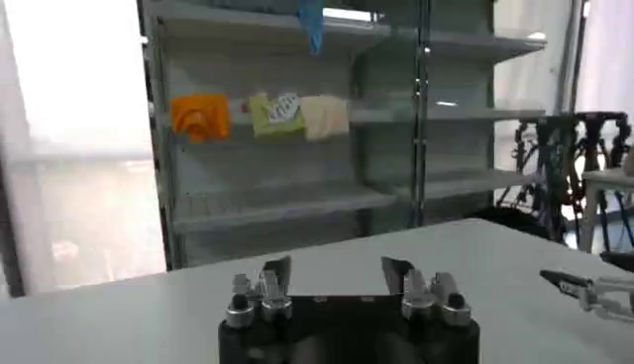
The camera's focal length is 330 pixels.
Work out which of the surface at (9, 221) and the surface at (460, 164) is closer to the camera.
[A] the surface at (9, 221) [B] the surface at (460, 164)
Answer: [A] the surface at (9, 221)
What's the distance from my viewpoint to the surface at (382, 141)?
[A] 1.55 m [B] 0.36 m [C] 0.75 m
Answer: [A] 1.55 m
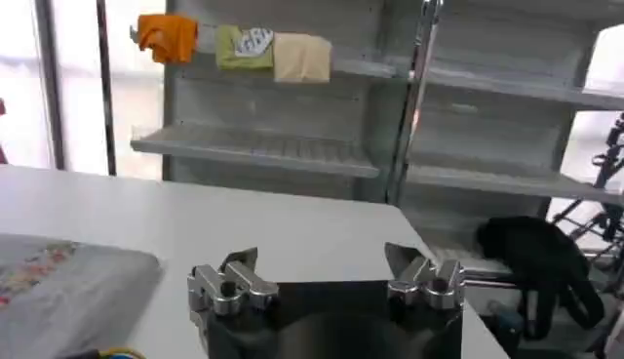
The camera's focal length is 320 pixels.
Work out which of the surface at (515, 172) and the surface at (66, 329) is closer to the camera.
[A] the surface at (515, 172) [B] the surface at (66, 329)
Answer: [B] the surface at (66, 329)
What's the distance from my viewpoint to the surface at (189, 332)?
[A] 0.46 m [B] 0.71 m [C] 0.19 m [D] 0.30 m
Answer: [D] 0.30 m
